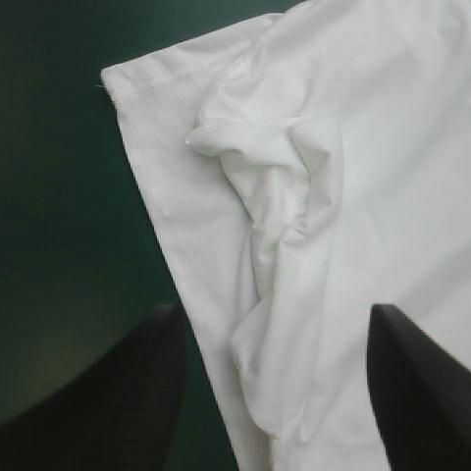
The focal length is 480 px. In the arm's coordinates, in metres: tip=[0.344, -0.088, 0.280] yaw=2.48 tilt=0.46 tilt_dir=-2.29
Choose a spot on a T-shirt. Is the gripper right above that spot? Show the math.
T-shirt: at (280, 235)
Going straight down, the gripper lands at: (271, 292)
Gap right in the image ≈ 0.006 m
Gap up in the image ≈ 0.034 m
Image right, in the arm's axes = (cos(yaw), sin(yaw)) = (cos(2.48), sin(2.48)) = (-0.789, 0.614)
Image up, in the arm's axes = (-sin(yaw), cos(yaw)) = (-0.614, -0.789)
Move = gap right × image right + gap up × image up = 0.006 × (-0.789, 0.614) + 0.034 × (-0.614, -0.789) = (-0.026, -0.023) m
Target = tip + move = (0.344, -0.088) + (-0.026, -0.023) = (0.318, -0.111) m
Length of the move = √((-0.026)² + (-0.023)²) = 0.035 m
Lined up (within 0.02 m)? 0.035 ≥ 0.02, so no
